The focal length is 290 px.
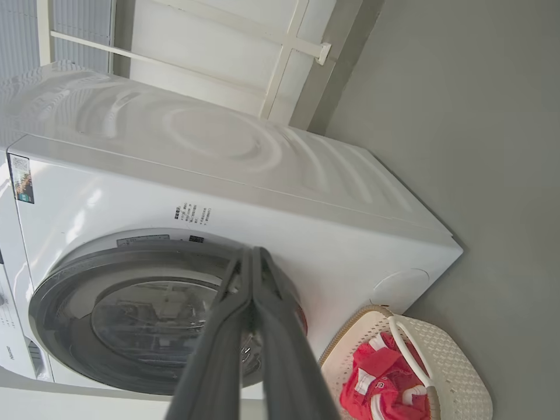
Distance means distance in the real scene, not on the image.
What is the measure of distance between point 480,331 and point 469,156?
12.24 inches

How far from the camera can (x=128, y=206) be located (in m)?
0.36

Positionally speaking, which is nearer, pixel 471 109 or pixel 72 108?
pixel 72 108

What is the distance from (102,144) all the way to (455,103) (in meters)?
0.67

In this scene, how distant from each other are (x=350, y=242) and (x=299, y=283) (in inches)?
4.35

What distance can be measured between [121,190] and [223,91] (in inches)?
39.50

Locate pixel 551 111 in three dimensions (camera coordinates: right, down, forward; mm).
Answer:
(396, -143, 465)

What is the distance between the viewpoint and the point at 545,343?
39.4cm

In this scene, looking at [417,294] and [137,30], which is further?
[137,30]

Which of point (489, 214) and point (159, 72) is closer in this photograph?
point (489, 214)

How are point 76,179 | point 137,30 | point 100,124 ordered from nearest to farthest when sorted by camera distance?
point 76,179
point 100,124
point 137,30

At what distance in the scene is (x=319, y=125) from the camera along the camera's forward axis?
1.18 meters

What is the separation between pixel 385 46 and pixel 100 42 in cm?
101.0

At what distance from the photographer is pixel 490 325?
0.46 meters

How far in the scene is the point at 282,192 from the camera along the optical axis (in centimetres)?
45.0

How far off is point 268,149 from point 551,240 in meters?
0.46

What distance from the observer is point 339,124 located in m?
1.10

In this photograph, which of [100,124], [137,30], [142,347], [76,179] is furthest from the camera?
[137,30]

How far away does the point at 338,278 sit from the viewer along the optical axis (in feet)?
1.64

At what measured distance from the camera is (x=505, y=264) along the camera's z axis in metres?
0.47

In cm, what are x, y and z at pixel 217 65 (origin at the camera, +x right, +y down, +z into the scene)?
(-25.5, -58.5, 117.4)

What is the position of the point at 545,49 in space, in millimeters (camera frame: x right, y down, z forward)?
(409, -248, 491)

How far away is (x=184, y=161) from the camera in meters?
0.42
